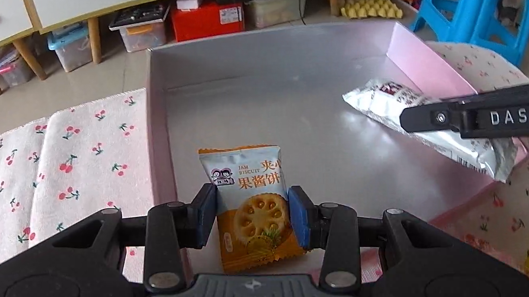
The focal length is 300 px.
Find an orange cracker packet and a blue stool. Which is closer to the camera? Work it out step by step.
Orange cracker packet: at (253, 213), depth ≈ 13.8 cm
Blue stool: at (471, 28), depth ≈ 68.0 cm
Comparison: 13.8 < 68.0
Closer: orange cracker packet
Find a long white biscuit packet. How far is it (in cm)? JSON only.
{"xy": [382, 101], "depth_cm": 21.3}
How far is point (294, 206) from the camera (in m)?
0.123
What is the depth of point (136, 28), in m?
0.852
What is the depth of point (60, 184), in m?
0.187
